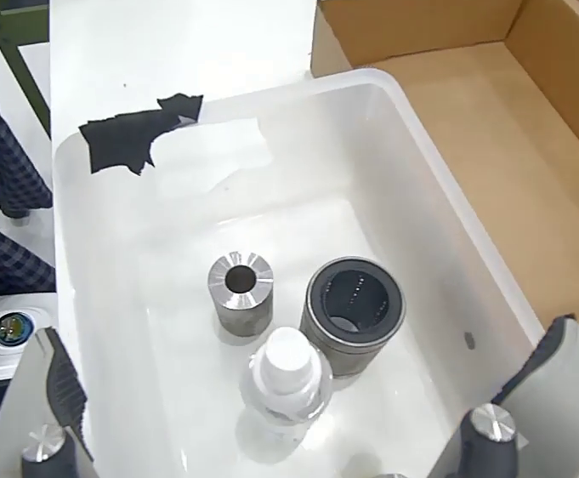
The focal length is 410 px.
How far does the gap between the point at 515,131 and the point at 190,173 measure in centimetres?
28.5

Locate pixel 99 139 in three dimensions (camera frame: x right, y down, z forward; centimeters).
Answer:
(-10.4, -5.3, 22.7)

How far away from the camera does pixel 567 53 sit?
36.9cm

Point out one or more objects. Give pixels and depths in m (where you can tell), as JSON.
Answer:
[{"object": "cylinder", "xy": [239, 291], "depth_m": 0.245}, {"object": "bottle", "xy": [284, 378]}]

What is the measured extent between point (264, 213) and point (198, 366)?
0.411 ft

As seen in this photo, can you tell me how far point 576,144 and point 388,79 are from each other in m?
0.223

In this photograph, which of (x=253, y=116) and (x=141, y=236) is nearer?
(x=253, y=116)

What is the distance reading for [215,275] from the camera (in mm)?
237

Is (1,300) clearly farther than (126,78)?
Yes

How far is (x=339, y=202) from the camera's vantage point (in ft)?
1.072

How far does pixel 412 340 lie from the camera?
0.877 feet

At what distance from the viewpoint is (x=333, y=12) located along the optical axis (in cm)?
36.0

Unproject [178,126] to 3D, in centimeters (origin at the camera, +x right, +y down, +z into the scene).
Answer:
(-6.4, -6.3, 23.8)

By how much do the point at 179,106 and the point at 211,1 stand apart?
0.296m

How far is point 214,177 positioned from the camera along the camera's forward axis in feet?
0.911

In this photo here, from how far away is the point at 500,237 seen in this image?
1.026 ft

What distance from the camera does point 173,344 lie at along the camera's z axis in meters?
0.265

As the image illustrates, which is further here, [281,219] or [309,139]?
[281,219]
